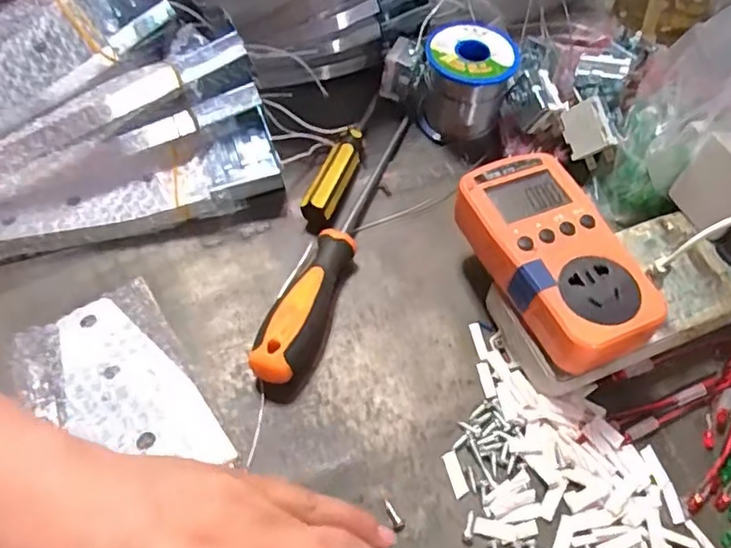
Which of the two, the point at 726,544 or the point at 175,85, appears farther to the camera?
the point at 175,85

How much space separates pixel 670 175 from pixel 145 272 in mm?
336

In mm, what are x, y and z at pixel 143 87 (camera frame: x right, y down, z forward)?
(-132, -112, 370)

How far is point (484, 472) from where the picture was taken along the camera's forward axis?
31.0cm

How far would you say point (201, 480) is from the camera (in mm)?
233

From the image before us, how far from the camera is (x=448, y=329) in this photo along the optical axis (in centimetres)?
35.6

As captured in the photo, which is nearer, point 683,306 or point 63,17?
point 683,306

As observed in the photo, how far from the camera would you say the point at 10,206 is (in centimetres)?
38.2

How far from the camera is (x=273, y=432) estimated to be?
323mm

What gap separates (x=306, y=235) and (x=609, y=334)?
205mm

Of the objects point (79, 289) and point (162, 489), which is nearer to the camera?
point (162, 489)

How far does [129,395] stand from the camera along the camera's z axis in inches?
12.18

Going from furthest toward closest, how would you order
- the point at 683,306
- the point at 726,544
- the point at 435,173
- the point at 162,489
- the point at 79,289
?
1. the point at 435,173
2. the point at 79,289
3. the point at 683,306
4. the point at 726,544
5. the point at 162,489

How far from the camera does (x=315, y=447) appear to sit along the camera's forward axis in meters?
0.32

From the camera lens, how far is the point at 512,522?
0.29 m

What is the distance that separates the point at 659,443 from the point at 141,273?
0.32 meters

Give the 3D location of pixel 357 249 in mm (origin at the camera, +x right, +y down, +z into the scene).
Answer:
(-5, -16, 395)

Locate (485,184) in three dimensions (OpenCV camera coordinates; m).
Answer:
(0.069, -0.051, 0.338)

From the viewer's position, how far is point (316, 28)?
0.44m

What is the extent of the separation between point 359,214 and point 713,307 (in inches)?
8.92

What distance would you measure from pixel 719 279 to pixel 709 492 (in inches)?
4.92

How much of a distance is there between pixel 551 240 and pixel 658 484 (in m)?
0.14

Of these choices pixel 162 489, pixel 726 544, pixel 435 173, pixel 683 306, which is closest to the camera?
pixel 162 489
